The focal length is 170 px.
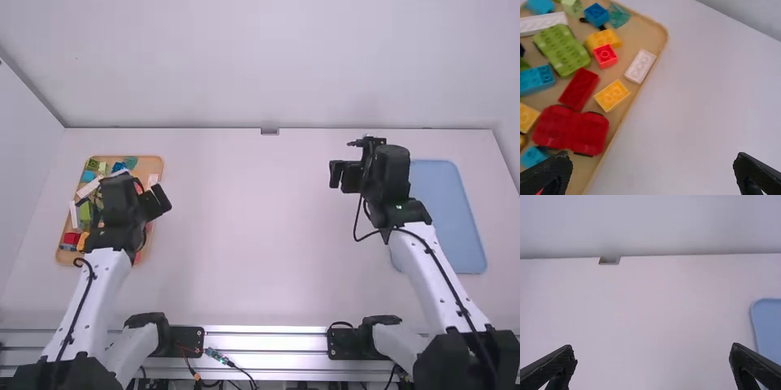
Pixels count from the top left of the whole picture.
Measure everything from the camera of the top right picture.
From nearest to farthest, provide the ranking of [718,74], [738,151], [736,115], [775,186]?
[775,186] → [738,151] → [736,115] → [718,74]

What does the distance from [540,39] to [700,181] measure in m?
0.349

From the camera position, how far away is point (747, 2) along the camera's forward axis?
1.254ft

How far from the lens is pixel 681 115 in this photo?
0.295 m

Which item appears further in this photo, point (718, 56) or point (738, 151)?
point (718, 56)

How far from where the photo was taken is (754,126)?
308 millimetres

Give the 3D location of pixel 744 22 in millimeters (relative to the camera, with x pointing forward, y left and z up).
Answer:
(420, -234, 188)

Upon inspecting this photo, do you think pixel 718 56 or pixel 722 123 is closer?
pixel 722 123

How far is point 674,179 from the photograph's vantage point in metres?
0.257

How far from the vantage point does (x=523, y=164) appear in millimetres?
209

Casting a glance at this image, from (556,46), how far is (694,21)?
0.283 meters

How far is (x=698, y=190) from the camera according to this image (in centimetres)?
25.7

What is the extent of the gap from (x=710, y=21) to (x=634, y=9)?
0.172 metres

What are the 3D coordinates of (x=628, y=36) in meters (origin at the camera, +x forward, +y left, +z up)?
(0.332, 0.042, 0.120)

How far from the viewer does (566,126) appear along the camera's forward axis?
23.3 cm

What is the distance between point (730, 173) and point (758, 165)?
23.4cm

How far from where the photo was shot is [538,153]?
21.5 centimetres
